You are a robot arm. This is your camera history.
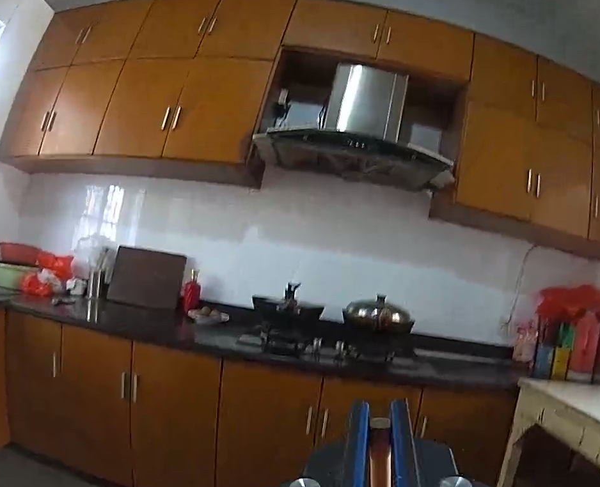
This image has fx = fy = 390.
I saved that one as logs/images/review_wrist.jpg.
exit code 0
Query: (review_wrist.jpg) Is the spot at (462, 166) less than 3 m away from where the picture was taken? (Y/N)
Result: Y
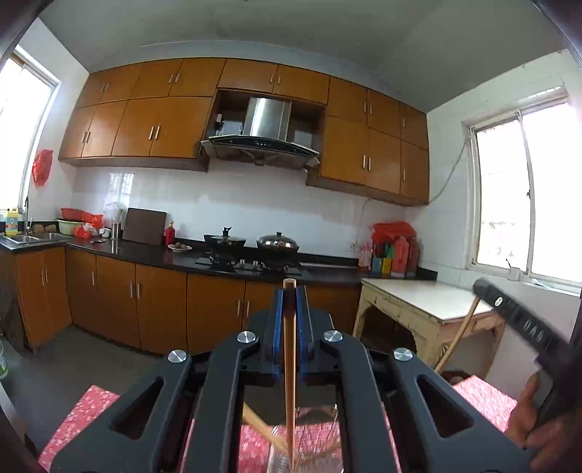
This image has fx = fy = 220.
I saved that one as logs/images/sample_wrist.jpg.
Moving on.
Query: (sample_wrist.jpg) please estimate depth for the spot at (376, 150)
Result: 1.62 m
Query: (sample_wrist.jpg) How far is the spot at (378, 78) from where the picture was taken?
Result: 1.60 m
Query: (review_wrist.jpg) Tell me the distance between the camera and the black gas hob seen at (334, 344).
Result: 1.52 m
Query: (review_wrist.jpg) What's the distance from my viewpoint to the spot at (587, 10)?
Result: 1.32 m
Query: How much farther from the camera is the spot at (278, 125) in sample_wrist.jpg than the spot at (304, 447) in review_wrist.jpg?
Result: 0.24 m
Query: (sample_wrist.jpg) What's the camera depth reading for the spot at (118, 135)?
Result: 1.24 m
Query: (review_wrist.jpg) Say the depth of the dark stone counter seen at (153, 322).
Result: 1.58 m
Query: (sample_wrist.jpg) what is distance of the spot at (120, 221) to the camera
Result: 1.56 m
